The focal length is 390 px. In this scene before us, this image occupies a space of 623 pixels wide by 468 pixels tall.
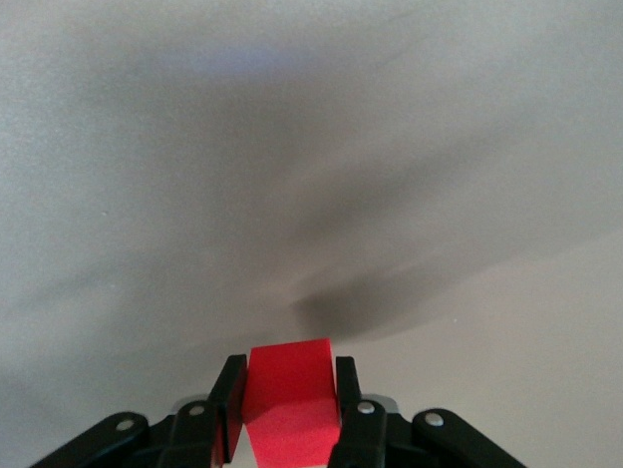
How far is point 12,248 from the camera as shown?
166mm

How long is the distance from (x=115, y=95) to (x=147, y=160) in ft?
0.08

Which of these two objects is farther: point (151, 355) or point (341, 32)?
point (151, 355)

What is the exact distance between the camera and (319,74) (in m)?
0.14

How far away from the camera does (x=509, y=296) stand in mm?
194

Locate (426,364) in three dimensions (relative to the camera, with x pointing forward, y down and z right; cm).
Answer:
(21.6, 7.4, 6.5)

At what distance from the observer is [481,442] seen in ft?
0.32

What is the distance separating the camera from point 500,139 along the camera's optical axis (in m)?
0.15

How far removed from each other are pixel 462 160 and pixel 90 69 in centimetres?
14.1

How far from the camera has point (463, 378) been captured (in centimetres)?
22.4

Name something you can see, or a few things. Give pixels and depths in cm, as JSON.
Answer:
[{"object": "red cube", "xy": [290, 399], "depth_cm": 13.7}]

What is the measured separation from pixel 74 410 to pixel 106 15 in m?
0.21

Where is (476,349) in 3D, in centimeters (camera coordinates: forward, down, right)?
(21.3, 6.5, 9.2)

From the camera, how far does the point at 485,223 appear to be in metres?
0.17

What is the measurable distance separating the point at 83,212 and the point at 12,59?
58mm

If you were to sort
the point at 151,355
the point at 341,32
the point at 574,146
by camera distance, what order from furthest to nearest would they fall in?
1. the point at 151,355
2. the point at 574,146
3. the point at 341,32

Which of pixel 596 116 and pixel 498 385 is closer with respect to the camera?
pixel 596 116

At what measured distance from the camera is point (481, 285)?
18.9cm
